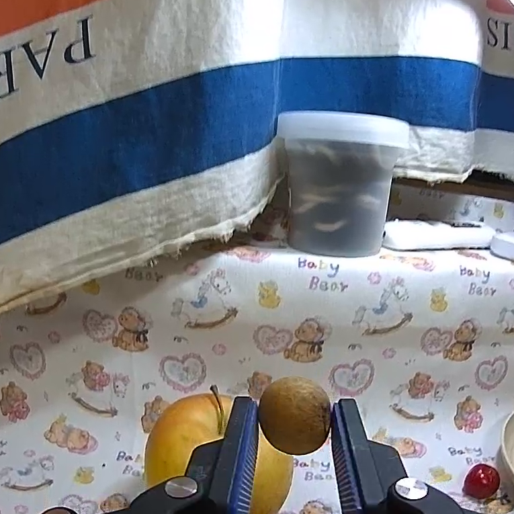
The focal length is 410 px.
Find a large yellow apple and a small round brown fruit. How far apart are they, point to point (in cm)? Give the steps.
Large yellow apple: pixel (192, 422), depth ≈ 21.6 cm
Small round brown fruit: pixel (293, 407), depth ≈ 11.6 cm
Gap in the image plane ≈ 6.5 cm
Depth gap = 21.6 - 11.6 = 10.0 cm
Distance = √(gap in the image plane² + depth gap²) = √(6.5² + 10.0²) = 11.9 cm
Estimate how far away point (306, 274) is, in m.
0.294
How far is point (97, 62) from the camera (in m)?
0.207
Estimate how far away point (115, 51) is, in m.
0.207
